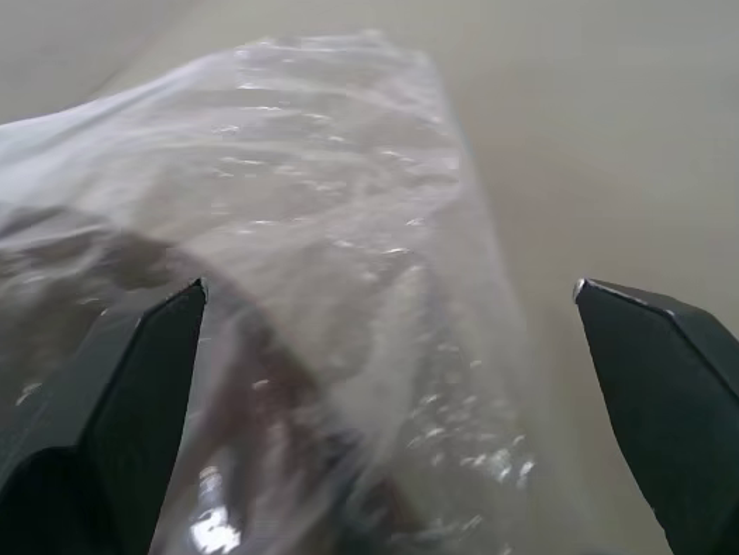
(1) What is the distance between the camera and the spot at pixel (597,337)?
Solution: 0.096 meters.
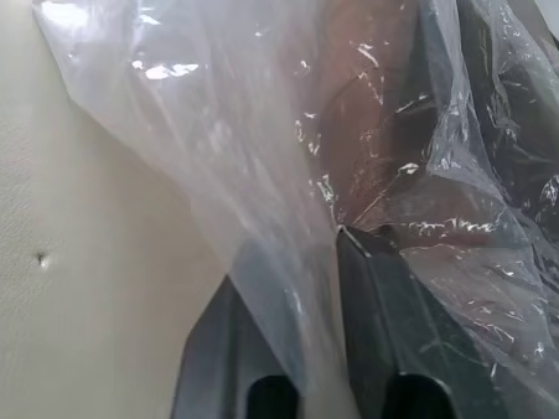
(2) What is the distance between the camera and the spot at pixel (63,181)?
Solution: 0.096 meters.
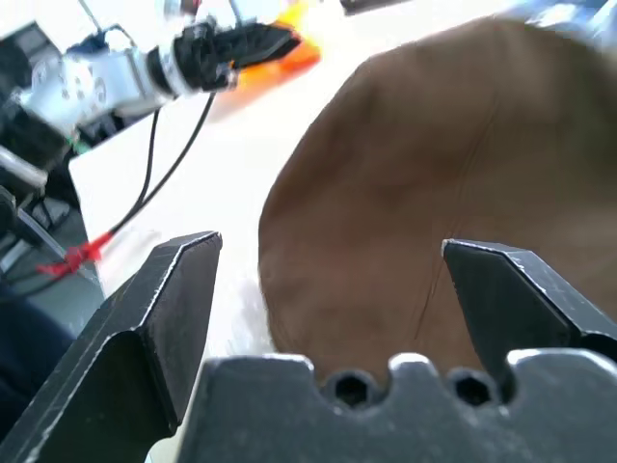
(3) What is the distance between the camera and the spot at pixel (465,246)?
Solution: 0.091 meters.
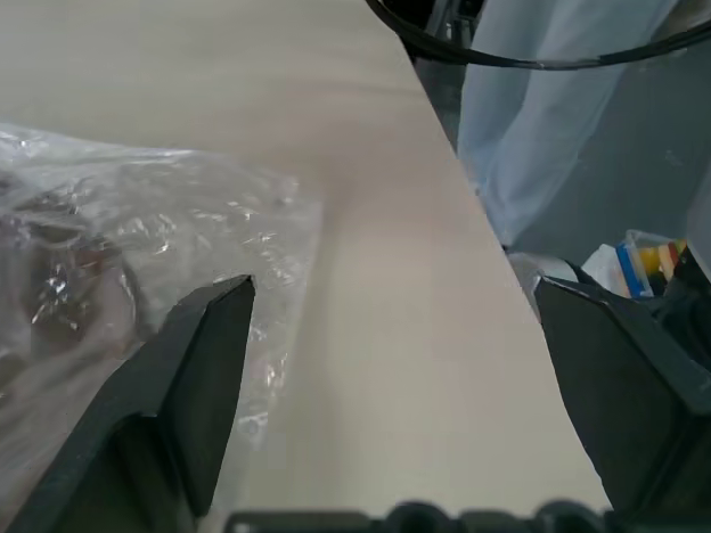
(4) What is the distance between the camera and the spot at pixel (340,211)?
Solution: 0.228 meters.
